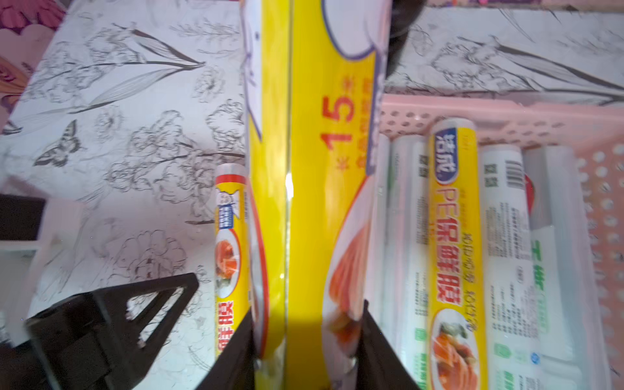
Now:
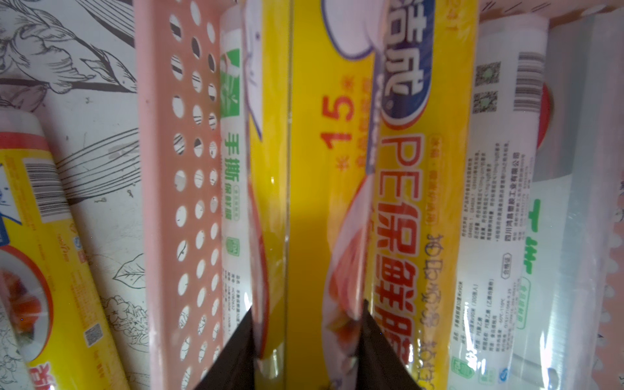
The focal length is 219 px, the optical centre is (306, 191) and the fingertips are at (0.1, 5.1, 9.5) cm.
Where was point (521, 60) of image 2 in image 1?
[507, 164]
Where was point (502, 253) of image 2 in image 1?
[516, 265]
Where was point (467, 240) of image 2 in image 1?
[492, 257]
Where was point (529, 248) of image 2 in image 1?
[538, 272]
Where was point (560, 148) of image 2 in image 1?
[543, 212]
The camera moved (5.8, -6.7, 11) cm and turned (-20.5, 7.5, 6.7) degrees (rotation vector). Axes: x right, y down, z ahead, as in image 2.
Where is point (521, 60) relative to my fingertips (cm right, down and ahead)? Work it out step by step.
In image 1: (507, 164)
Lens distortion: small
Corrected for the turn = (507, 164) rotated by (20.5, -7.5, -6.7) degrees = (472, 61)
Shift in x = 472 − 521 = -49 px
Pixels from centre = 472 − 306 = 166 px
Depth = (focal length × move right − pixels from centre × move ahead) ÷ shift = (219 × 5.8 − 166 × 11) ÷ (-49) = (1270.2 − 1826) ÷ (-49) = -555.8 ÷ (-49) = 11.3 cm
Right of the camera ≈ 11.1 cm
Down from the camera ≈ -6.3 cm
From the fingertips = (right, down, depth) − fingertips = (11.1, -6.3, 11.3) − (0.1, 5.1, 9.5) = (11.0, -11.4, 1.8) cm
If I closed now, would that point be between the fingertips? no
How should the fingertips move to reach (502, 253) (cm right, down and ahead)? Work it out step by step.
In image 1: (516, 265)
Lens distortion: small
Corrected for the turn = (516, 265) rotated by (20.5, -7.5, -6.7) degrees = (463, 161)
Shift in y = 161 − 253 = -92 px
Pixels from centre = 161 − 191 = -30 px
Depth = (focal length × move down − pixels from centre × move ahead) ÷ shift = (219 × (-6.7) − (-30) × 11) ÷ (-92) = (-1467.3 − (-330)) ÷ (-92) = -1137.3 ÷ (-92) = 12.4 cm
Right of the camera ≈ 11.2 cm
Down from the camera ≈ 3.3 cm
From the fingertips = (right, down, depth) − fingertips = (11.2, 3.3, 12.4) − (0.1, 5.1, 9.5) = (11.1, -1.8, 2.9) cm
If I closed now, would that point be between the fingertips? no
